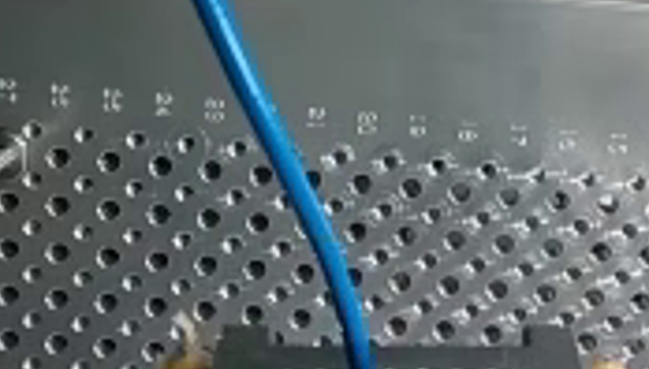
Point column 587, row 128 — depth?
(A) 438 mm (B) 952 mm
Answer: (A) 438 mm
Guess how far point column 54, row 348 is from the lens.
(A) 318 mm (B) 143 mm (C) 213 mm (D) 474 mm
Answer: (D) 474 mm
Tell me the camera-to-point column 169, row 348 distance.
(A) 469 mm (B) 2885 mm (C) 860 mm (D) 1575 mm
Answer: (A) 469 mm
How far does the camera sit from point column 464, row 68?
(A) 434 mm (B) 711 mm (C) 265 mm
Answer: (A) 434 mm
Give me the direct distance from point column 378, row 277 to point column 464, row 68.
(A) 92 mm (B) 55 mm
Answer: (A) 92 mm
